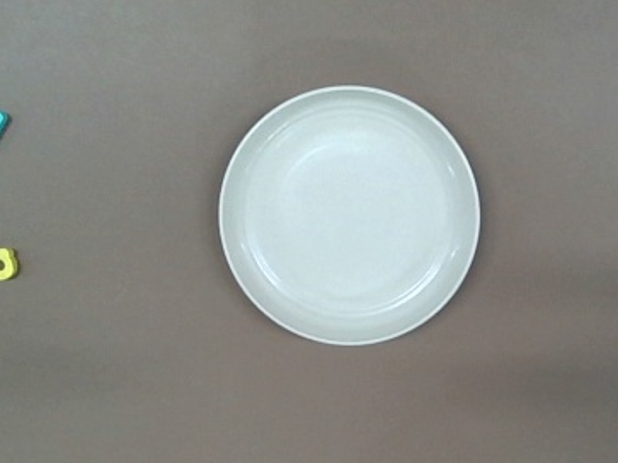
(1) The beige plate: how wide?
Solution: About 20.0 cm across.
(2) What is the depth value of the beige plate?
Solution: 52.1 cm from the camera.
